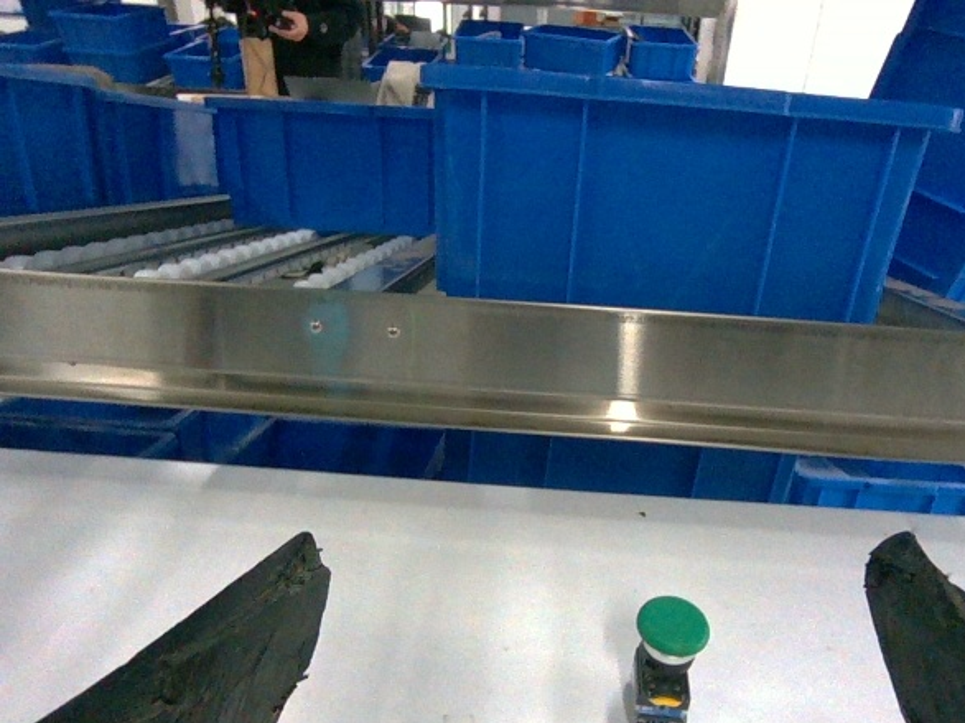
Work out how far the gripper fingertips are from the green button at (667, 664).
approximately 10.3 inches
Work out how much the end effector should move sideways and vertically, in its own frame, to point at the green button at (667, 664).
2.1 inches right; 8.2 inches down
